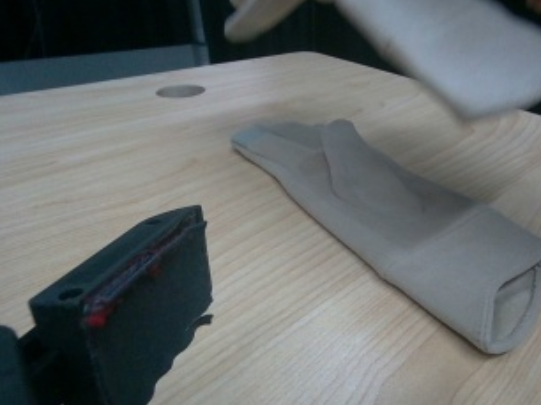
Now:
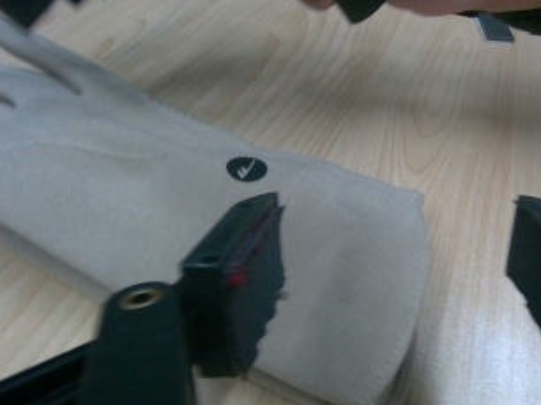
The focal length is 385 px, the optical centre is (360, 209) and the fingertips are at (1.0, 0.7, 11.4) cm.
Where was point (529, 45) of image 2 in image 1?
out of view
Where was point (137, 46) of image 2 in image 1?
[374, 116]
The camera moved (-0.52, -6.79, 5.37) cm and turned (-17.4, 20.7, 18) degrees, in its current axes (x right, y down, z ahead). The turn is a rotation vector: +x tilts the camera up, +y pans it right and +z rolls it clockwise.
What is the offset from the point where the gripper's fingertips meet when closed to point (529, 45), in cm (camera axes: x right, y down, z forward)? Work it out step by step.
Same point in image 1: out of view, so can't triangulate
Depth ≈ 28.7 cm
Right of the camera = (x - centre x) · depth / focal length = (529 - 360) · 28.7 / 385 = 12.6 cm
Down from the camera = (y - centre y) · depth / focal length = (45 - 209) · 28.7 / 385 = -12.2 cm
Offset = (right, down, depth) - fingertips = (12.6, -12.2, 28.7) - (1.0, 0.7, 11.4) = (11.6, -12.9, 17.3) cm
Between the fingers? no
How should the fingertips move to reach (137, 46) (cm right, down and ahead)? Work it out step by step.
Same point in image 1: (374, 116)
Lens distortion: small
Without the rotation = (374, 116) rotated by (17.4, -20.7, -18) degrees = (165, -9)
Disparity in y = -9 - 46 = -55 px
Pixels from centre = -9 - 209 = -218 px
Depth = (focal length · move down - pixels from centre · move ahead) / disparity = (385 · (-6.79) - (-218) · 5.37) / (-55) = (-2614.15 - (-1170.66)) / (-55) = -1443.49 / (-55) = 26.2 cm
Right of the camera ≈ -15.4 cm
Down from the camera ≈ -11.2 cm
Offset = (right, down, depth) - fingertips = (-15.4, -11.2, 26.2) - (1.0, 0.7, 11.4) = (-16.4, -11.9, 14.8) cm
Between the fingers? no
